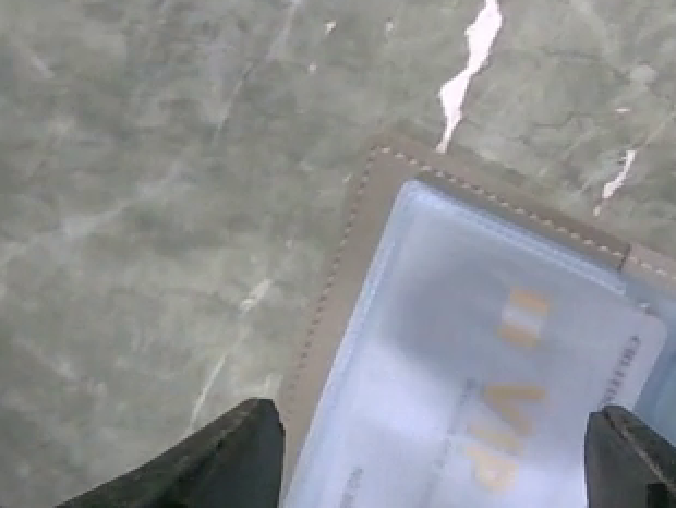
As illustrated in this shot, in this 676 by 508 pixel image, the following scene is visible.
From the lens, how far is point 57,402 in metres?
0.241

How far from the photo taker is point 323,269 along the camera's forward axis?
19.7 centimetres

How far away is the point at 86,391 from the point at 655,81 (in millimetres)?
163

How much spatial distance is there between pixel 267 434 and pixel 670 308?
7.9 cm

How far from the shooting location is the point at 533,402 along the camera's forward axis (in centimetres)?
16.9

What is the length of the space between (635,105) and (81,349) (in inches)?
6.02

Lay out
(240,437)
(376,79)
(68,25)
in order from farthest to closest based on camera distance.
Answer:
(68,25)
(376,79)
(240,437)

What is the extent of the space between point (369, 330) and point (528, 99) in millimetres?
57

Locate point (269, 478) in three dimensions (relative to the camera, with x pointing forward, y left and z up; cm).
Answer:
(14.0, 1.1, -3.7)

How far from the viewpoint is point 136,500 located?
101 millimetres

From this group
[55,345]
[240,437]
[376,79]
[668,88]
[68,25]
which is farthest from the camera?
[55,345]

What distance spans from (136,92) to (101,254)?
0.042 m

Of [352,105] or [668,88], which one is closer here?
[668,88]

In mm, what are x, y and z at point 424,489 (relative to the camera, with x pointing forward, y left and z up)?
(184, -19, -51)

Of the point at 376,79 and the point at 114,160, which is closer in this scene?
the point at 376,79

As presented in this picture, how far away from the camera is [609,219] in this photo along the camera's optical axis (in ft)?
0.543

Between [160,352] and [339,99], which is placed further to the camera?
[160,352]

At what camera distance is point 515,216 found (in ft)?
0.559

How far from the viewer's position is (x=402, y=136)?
18.2 centimetres

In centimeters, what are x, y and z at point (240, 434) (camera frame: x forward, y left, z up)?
(12.7, 1.4, -2.6)

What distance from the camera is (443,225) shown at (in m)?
0.173

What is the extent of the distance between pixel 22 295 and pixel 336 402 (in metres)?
0.098

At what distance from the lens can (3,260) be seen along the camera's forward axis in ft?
0.786
